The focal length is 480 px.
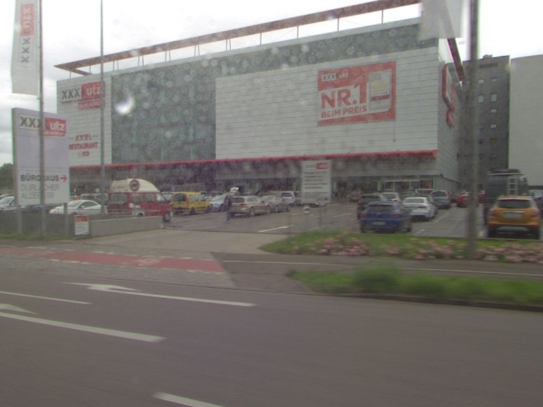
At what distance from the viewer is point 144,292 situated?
30.2ft

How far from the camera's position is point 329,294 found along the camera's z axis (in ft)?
30.2

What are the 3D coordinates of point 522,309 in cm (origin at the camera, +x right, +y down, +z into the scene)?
(380, 156, 790)

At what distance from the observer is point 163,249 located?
16357 mm

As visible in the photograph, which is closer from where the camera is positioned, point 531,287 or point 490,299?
point 490,299

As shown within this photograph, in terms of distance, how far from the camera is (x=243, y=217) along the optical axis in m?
34.2

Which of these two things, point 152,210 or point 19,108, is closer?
point 19,108

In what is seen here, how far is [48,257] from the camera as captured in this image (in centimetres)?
1424

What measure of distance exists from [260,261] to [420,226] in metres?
16.1

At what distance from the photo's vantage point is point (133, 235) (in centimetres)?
2081

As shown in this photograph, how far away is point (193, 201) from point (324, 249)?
79.9 feet

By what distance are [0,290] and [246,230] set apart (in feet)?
51.6

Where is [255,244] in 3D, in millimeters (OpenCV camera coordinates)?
(-650, 1493, 18275)

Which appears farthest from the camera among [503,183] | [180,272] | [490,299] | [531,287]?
[503,183]

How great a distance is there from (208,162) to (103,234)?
57.4m

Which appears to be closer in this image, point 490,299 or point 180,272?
point 490,299

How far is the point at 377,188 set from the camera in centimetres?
7305

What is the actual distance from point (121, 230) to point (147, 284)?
12.4 metres

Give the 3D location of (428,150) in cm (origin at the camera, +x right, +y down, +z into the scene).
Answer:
(2142, -705, 7004)

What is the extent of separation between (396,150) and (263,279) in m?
64.3

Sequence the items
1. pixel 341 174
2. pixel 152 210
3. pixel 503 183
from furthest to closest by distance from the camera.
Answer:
pixel 341 174 → pixel 503 183 → pixel 152 210

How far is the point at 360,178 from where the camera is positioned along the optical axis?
74579 millimetres

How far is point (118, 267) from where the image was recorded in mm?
12730
